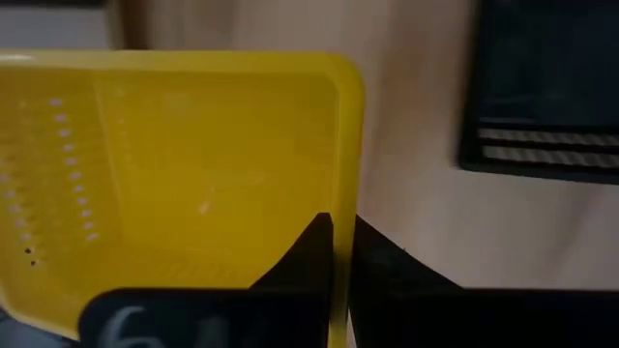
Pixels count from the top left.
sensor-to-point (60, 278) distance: 6.3 inches
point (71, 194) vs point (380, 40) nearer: point (71, 194)
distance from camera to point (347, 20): 7.9 inches
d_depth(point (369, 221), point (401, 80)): 1.8 inches
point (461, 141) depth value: 8.0 inches
